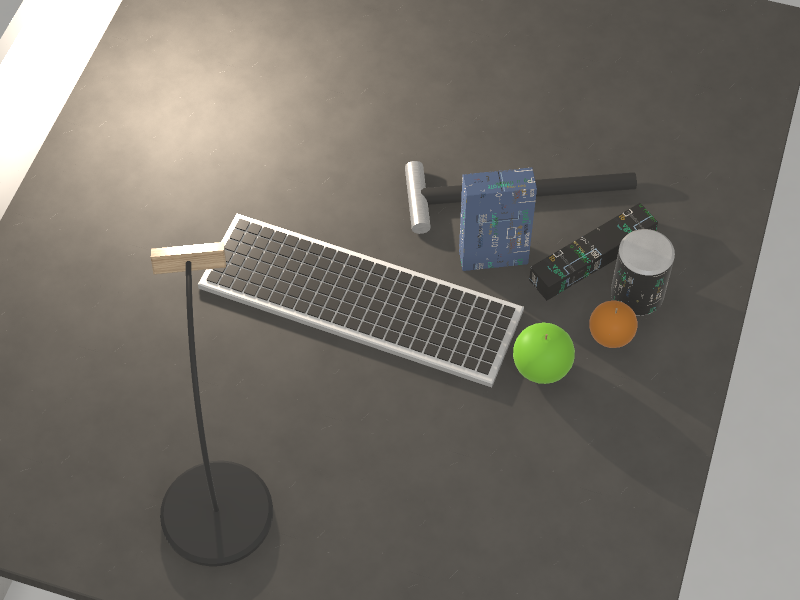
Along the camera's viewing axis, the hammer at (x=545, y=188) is 2.24 meters out.
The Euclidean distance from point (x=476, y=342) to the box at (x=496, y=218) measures 0.17 meters.
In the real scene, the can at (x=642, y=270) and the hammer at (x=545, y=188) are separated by 0.24 meters, point to point.
